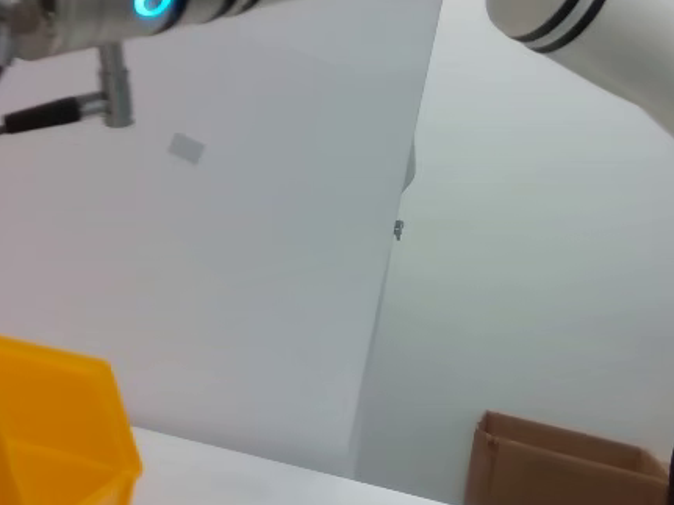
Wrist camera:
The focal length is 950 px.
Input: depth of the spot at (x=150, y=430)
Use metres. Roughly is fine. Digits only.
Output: 0.9
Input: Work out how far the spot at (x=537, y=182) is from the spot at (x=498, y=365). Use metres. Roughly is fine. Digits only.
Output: 0.5
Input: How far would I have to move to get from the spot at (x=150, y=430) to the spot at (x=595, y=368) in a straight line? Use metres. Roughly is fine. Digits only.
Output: 2.0
